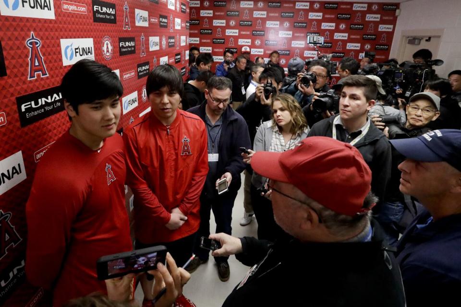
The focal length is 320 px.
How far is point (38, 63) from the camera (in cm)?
92.6
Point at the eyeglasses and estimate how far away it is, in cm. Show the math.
Location: (295, 200)
Opposite edges: (268, 184), (322, 222)
Size in pixels = sqrt((322 - 268)^2 + (222 - 184)^2) = 66 px
Physical size: about 14.4 cm
Depth = focal length * physical size / size in pixels = 320 * 14.4 / 66 = 69.8 cm
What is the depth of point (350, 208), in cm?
60.5
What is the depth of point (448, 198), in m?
0.803
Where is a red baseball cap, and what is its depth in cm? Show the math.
Location: (321, 172)
Opposite edges: (256, 153), (370, 187)
Size in pixels = sqrt((370 - 256)^2 + (187 - 153)^2) = 119 px
Physical size: about 22.9 cm
Depth = focal length * physical size / size in pixels = 320 * 22.9 / 119 = 61.6 cm
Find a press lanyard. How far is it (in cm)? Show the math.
Location: (356, 138)
Opposite edges: (333, 127), (366, 133)
Size in pixels = sqrt((366 - 333)^2 + (133 - 127)^2) = 34 px
Physical size: about 13.7 cm
Depth = focal length * physical size / size in pixels = 320 * 13.7 / 34 = 128.9 cm
